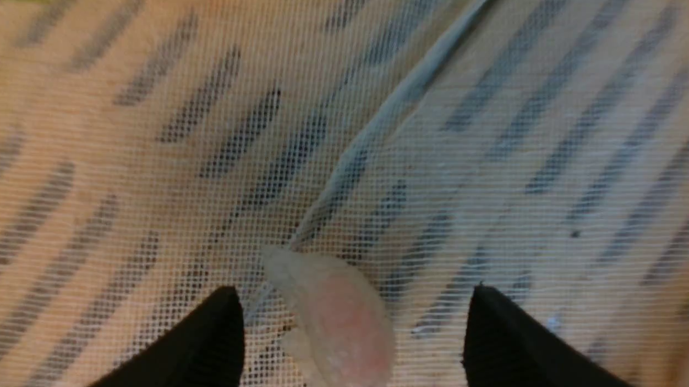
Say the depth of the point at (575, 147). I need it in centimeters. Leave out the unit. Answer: 13.7
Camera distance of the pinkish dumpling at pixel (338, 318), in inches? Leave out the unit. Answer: 5.0
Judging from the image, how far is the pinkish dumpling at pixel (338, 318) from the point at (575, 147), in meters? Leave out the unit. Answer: 0.080
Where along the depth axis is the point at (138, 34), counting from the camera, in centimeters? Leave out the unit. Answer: 13.2
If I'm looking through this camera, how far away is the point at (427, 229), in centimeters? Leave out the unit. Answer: 13.4
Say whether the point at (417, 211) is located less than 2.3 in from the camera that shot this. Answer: No.
